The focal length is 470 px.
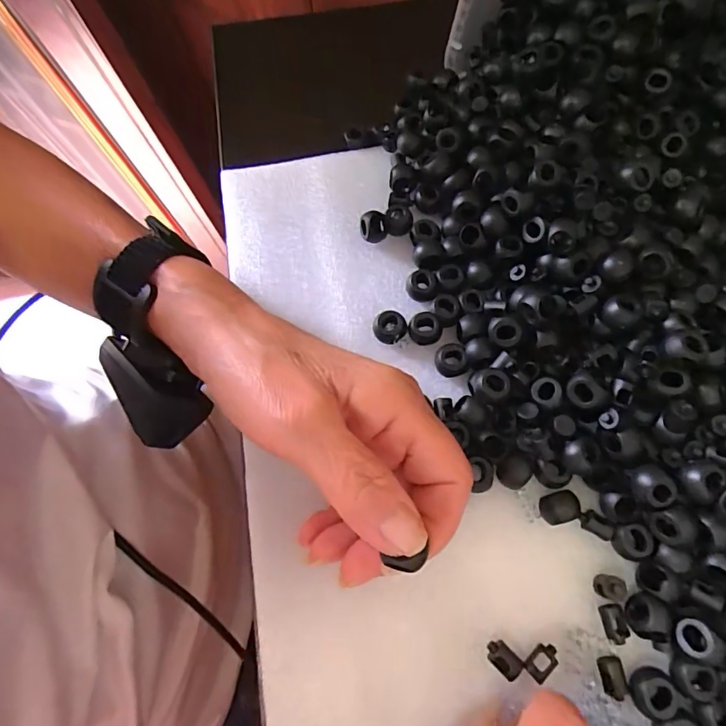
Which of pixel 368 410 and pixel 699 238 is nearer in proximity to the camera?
pixel 368 410

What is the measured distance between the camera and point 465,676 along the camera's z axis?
0.201m

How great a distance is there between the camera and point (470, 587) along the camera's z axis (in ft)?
0.700

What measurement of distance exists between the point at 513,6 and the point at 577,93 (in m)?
0.071

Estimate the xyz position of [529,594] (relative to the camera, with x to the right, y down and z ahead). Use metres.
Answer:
(0.076, 0.103, 0.212)

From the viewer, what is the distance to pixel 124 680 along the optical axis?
0.282 m

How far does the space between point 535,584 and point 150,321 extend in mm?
209

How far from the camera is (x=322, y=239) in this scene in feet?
0.898

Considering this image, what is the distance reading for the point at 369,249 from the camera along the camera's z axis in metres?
0.269

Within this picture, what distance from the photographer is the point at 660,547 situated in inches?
7.90

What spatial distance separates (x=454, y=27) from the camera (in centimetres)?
26.6

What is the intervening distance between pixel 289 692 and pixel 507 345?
0.584 feet

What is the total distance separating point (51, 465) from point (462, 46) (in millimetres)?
350

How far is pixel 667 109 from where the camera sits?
0.247 m

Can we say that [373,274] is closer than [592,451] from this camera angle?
No

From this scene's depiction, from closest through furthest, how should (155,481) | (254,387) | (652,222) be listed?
(254,387) → (652,222) → (155,481)

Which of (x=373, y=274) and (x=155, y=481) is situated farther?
(x=155, y=481)

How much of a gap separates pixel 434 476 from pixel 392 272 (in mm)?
129

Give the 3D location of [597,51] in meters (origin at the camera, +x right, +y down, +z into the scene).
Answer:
(0.129, -0.171, 0.237)

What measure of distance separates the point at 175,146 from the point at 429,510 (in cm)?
53.8

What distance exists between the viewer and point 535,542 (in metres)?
0.219

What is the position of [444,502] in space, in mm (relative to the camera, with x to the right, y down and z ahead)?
(31, 52, 177)

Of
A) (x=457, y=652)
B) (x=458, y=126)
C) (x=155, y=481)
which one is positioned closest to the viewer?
(x=457, y=652)
